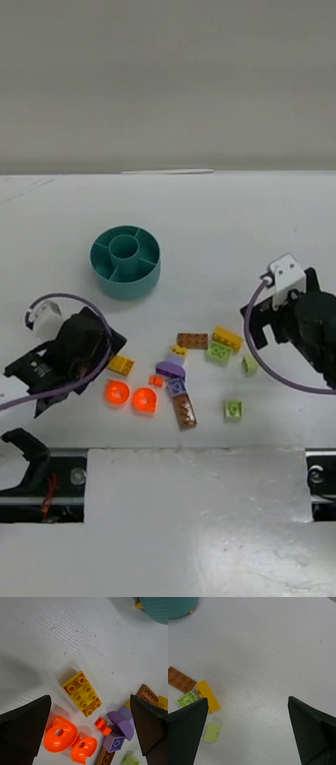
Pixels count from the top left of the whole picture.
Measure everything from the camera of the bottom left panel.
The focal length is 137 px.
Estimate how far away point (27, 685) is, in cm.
15.5
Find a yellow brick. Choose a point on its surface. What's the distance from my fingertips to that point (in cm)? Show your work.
Where the fingertips would meet: at (89, 697), depth ~ 14.9 cm
Yellow brick: at (82, 693), depth ~ 17.7 cm
Ahead = object depth - fingertip depth = 17.7 - 14.9 = 2.8 cm
Right of the fingertips ~ -1.0 cm
Down from the fingertips ~ -0.3 cm
Straight-line distance = sqrt(ahead**2 + right**2 + down**2) = sqrt(2.8**2 + (-1.0)**2 + (-0.3)**2) = 3.0 cm
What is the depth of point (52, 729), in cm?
17.5
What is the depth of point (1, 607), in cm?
12.1
